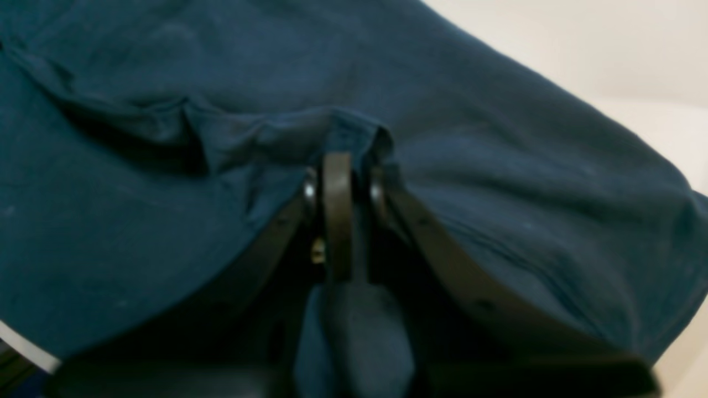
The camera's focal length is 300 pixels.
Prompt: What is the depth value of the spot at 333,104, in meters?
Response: 0.130 m

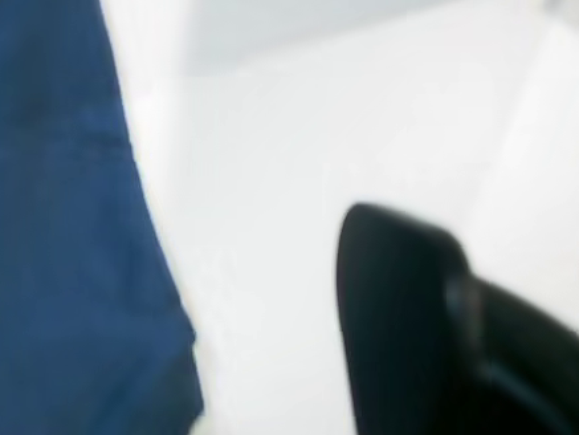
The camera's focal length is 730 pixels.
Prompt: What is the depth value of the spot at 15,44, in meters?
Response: 0.197 m

